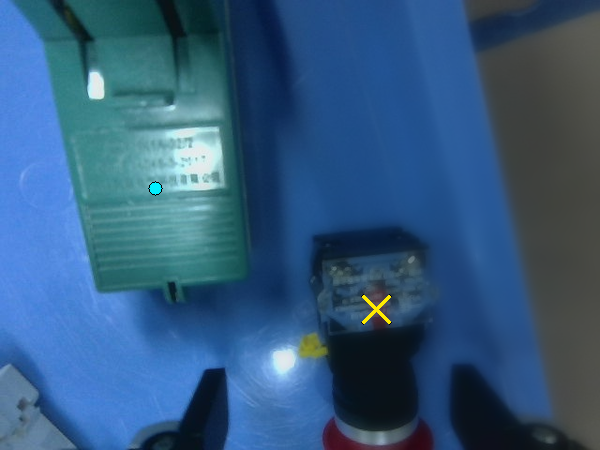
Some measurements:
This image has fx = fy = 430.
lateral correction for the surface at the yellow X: right
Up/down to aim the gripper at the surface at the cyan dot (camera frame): up
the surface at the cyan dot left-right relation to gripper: left
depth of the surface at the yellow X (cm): 13.4
